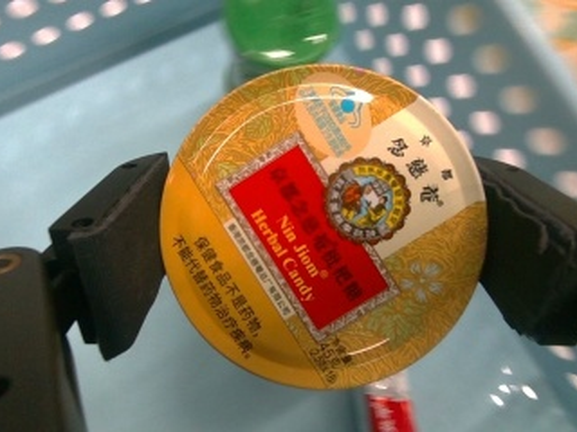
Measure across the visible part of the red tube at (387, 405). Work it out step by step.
Real size: about 1.5 cm
Edges: (369, 409), (410, 401)
Size in the image = sqrt((410 - 369)^2 + (409 - 401)^2) = 42 px
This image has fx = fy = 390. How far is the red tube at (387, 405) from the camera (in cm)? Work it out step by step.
Depth = focal length * real size / size in the image = 390 * 1.5 / 42 = 13.9 cm
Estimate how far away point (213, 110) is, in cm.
7.6
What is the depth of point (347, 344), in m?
0.077
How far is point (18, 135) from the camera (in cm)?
17.0
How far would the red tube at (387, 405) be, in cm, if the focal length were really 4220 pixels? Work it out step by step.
Depth = focal length * real size / size in the image = 4220 * 1.5 / 42 = 150.7 cm
